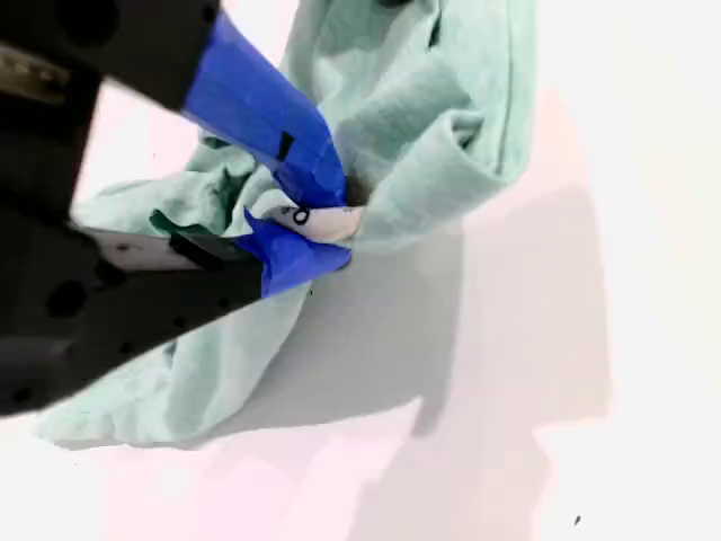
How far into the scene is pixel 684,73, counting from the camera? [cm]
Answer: 15.8 centimeters
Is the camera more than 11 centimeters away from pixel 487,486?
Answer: yes
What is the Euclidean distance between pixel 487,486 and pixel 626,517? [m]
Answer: 0.036 meters
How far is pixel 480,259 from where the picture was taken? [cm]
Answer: 16.9 centimeters
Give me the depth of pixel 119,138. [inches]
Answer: 13.5 inches
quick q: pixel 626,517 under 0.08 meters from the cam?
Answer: no
